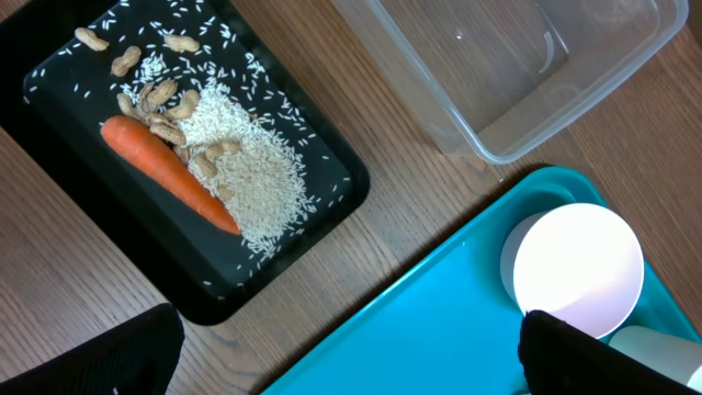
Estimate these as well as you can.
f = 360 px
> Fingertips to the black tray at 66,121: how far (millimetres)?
327 mm
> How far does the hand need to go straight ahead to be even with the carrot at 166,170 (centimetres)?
19.5 cm
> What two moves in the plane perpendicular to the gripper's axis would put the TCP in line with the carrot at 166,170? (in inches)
left by 5.9 in and down by 1.3 in
